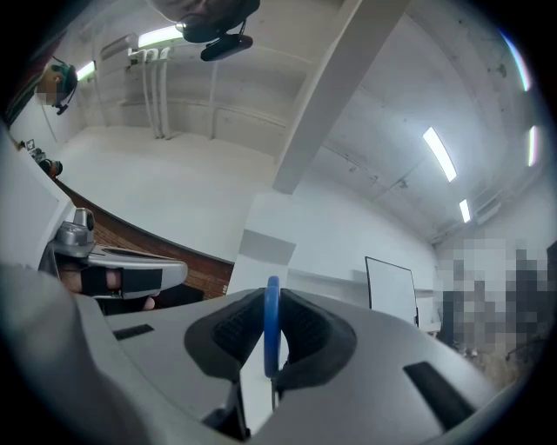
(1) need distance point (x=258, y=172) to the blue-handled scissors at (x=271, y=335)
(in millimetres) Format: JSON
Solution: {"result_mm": 1684}
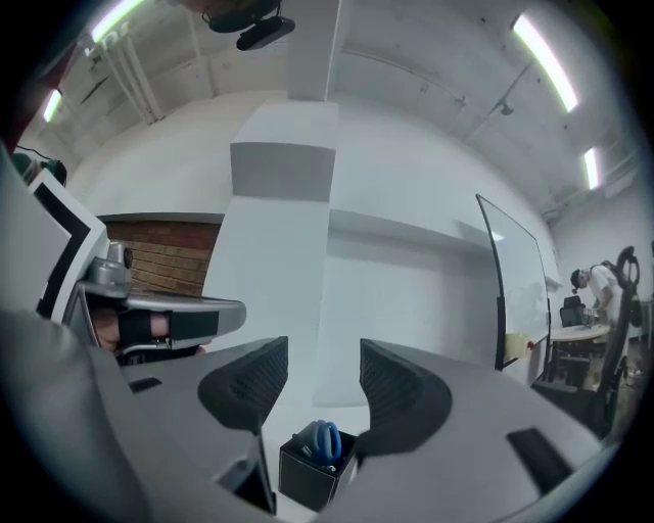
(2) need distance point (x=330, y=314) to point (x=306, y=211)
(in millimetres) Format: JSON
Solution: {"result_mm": 439}
